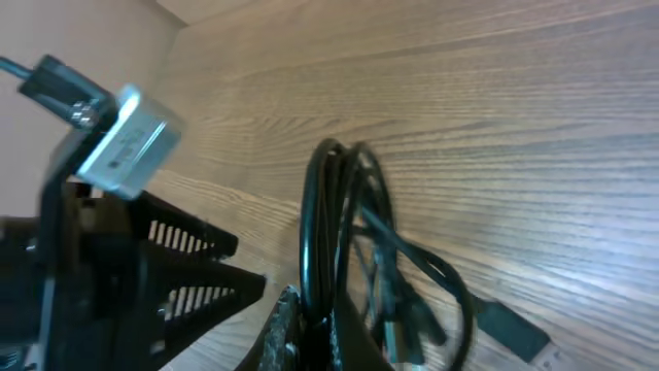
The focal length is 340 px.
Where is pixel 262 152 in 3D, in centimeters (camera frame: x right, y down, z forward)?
(-9.8, -4.9, 51.0)

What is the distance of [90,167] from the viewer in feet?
0.431

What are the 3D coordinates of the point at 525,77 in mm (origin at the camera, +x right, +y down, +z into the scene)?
(182, -97, 303)

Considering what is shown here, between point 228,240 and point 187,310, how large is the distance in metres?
0.071

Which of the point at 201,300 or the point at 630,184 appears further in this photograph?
the point at 630,184

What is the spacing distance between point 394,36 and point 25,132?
2.503ft

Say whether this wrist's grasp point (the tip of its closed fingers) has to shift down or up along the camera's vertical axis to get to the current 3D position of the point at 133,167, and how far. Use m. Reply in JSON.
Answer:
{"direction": "up", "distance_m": 0.042}

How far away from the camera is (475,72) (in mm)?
335

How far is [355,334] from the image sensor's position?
0.068 metres

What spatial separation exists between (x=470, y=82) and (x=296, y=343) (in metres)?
0.336

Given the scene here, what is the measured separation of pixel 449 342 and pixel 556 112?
214 millimetres

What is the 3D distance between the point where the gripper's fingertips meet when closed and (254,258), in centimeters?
37.7

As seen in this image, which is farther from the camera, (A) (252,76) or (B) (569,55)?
(A) (252,76)

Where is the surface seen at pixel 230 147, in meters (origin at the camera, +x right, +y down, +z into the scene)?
(-0.164, -0.061, 0.568)

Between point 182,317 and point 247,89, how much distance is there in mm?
487

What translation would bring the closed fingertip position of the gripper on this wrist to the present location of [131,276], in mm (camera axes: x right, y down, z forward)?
(-84, 5, 48)

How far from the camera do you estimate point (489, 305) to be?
26.8cm

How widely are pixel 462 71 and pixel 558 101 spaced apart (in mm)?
96

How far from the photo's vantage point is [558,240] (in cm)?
25.4

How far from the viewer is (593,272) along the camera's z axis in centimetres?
23.6

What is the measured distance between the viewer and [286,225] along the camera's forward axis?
43.5 centimetres

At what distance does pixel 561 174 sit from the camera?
0.265m

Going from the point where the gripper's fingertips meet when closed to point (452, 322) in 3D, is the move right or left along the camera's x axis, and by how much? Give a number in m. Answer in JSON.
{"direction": "right", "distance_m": 0.107}

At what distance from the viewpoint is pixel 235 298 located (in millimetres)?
187

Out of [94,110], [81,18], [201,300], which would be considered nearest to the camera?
[94,110]

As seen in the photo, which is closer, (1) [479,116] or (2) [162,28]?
(1) [479,116]

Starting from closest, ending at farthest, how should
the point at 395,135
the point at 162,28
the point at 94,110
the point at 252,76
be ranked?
the point at 94,110
the point at 395,135
the point at 252,76
the point at 162,28
